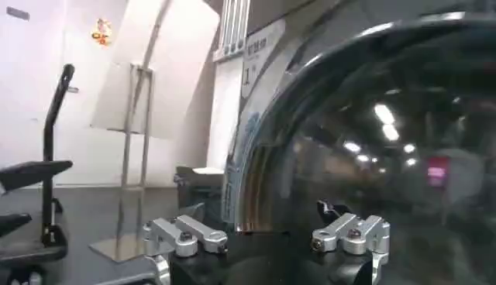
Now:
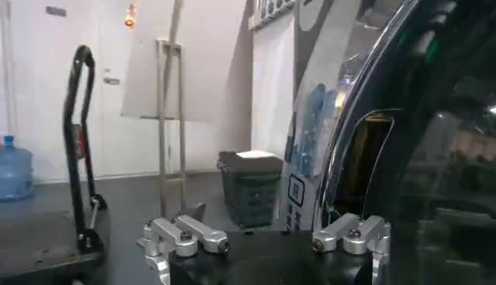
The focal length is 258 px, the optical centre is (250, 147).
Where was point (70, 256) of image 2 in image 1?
[33, 249]
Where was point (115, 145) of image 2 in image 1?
[67, 153]
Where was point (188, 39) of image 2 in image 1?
[160, 66]
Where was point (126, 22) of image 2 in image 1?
[93, 34]
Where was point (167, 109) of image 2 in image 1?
[134, 124]
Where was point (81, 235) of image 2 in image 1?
[47, 230]
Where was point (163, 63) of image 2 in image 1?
[135, 83]
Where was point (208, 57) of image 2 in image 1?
[176, 82]
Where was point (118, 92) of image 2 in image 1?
[78, 101]
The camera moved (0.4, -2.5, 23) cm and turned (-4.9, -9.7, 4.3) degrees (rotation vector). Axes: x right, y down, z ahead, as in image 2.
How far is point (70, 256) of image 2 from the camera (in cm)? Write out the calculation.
Match in image 1: (33, 249)
Lens distortion: small
Corrected for the turn = (33, 249) rotated by (4.9, 9.7, -4.3) degrees = (110, 227)
Parallax in x = 110 − 70 = 40 px
Pixels from centre = 110 − 250 = -140 px
Depth = (focal length × move right − pixels from centre × move ahead) ÷ parallax = (258 × 0.4 − (-140) × 23) ÷ 40 = (103.2 − (-3220)) ÷ 40 = 3323.2 ÷ 40 = 83.1 cm
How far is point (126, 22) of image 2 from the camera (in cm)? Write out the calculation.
Match in image 1: (93, 34)
Lens distortion: small
Corrected for the turn = (93, 34) rotated by (4.9, 9.7, -4.3) degrees = (135, 28)
Parallax in x = 135 − 126 = 9 px, too small to triangulate
Depth ≈ 299.2 cm
